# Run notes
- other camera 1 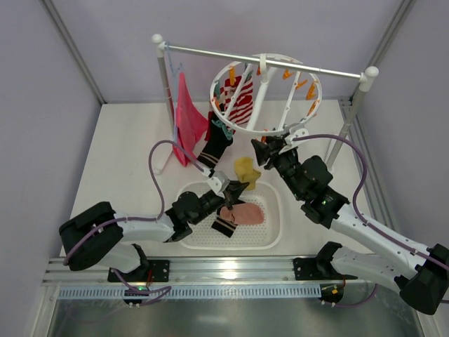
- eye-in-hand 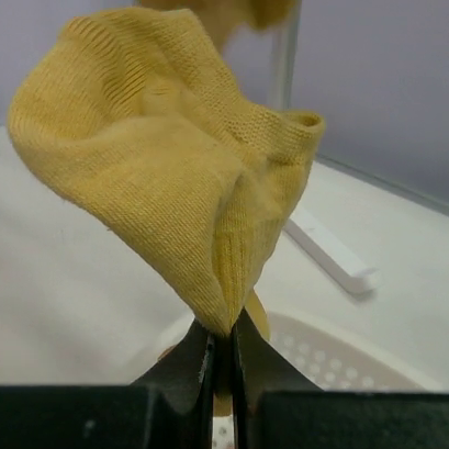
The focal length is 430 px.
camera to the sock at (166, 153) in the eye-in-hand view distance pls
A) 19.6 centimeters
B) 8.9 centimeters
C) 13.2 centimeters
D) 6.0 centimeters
B

